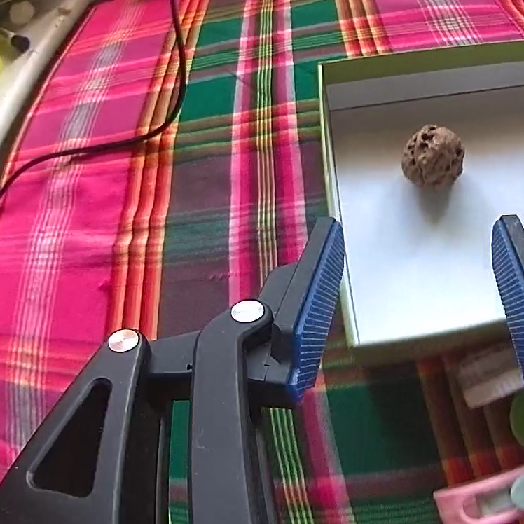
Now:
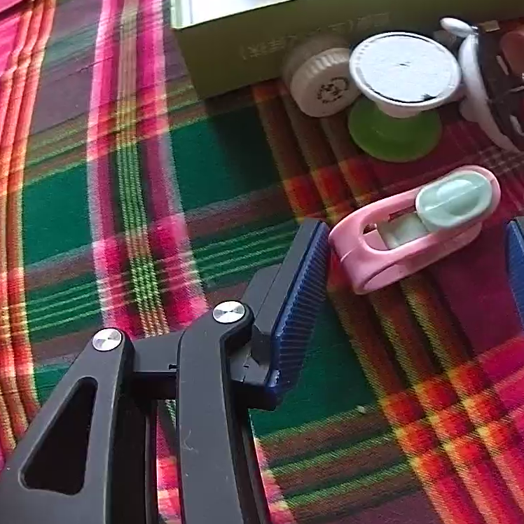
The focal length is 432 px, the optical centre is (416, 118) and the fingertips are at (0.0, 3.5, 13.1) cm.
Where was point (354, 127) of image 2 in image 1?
[514, 419]
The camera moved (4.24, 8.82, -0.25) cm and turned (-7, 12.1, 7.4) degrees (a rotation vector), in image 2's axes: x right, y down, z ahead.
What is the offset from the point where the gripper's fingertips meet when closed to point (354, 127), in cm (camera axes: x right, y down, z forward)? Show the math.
Same point in image 1: (514, 419)
Lens distortion: too large to triangulate
Depth ≈ 14.8 cm
Right of the camera = (x - centre x) × depth / focal length = (354 - 416) × 14.8 / 432 = -2.1 cm
Down from the camera = (y - centre y) × depth / focal length = (127 - 118) × 14.8 / 432 = 0.3 cm
From the fingertips = (right, down, depth) - fingertips = (-2.1, 0.3, 14.8) - (0.0, 3.5, 13.1) = (-2.1, -3.2, 1.7) cm
Between the fingers? no
